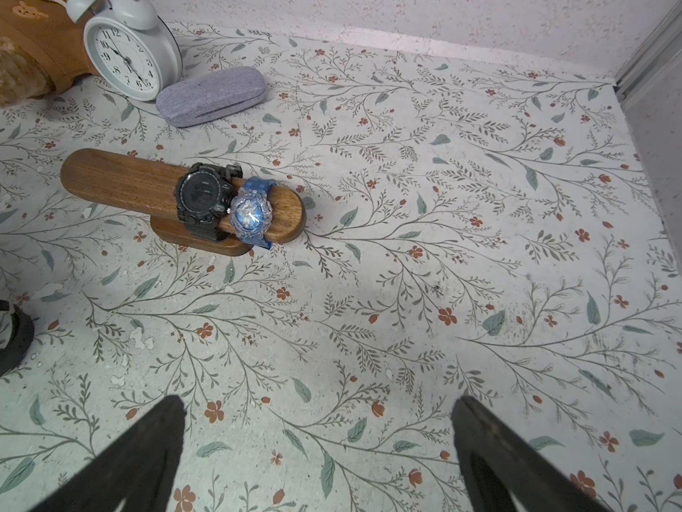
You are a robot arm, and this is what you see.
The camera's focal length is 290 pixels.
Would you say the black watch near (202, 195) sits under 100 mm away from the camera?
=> no
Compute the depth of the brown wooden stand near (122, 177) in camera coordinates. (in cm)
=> The depth is 27.0 cm.
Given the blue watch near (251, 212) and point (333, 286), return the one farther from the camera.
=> The more distant is point (333, 286).
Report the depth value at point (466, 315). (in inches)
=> Its depth is about 12.7 in.
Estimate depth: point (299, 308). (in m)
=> I'd estimate 0.312 m.
